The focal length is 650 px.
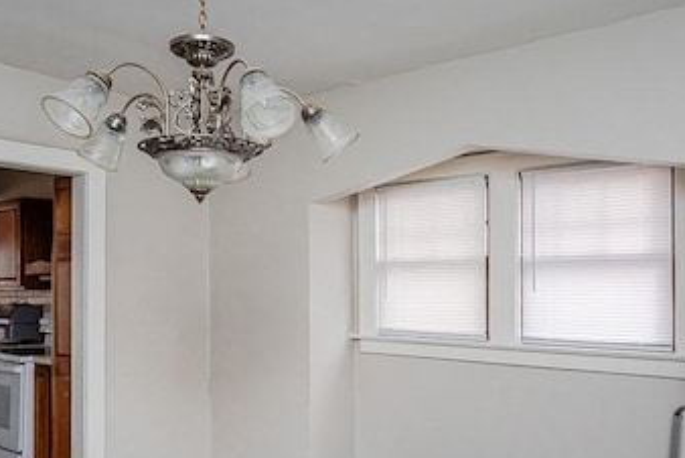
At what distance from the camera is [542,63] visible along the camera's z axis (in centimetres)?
321

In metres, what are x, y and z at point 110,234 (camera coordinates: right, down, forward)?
(-1.38, 0.04, 3.79)

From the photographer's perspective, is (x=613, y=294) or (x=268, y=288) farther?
(x=268, y=288)

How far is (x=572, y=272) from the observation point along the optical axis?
3.53 meters

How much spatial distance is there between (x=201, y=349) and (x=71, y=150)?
1.54 meters

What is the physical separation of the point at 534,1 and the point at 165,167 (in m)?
1.81

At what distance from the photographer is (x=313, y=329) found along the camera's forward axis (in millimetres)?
3903

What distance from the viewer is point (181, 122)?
183cm

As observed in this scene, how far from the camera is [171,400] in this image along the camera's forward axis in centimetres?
406

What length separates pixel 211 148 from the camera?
1672 millimetres

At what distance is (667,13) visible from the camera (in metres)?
2.92

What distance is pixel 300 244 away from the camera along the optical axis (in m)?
3.98

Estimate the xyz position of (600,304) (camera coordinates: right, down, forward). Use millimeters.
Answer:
(1347, 409, 3430)

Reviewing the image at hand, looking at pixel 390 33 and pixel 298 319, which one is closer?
pixel 390 33

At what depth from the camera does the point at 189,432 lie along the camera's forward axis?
4.16m

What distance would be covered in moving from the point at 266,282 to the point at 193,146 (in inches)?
99.0

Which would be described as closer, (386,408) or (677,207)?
(677,207)

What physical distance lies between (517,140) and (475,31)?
56 centimetres

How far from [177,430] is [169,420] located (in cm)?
10

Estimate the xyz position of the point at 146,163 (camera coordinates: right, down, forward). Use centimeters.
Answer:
(-123, -40, 403)

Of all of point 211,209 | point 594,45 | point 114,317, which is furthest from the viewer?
point 211,209

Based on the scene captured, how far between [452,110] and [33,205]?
12.1 ft

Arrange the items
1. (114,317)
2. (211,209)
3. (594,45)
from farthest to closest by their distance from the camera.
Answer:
(211,209), (114,317), (594,45)
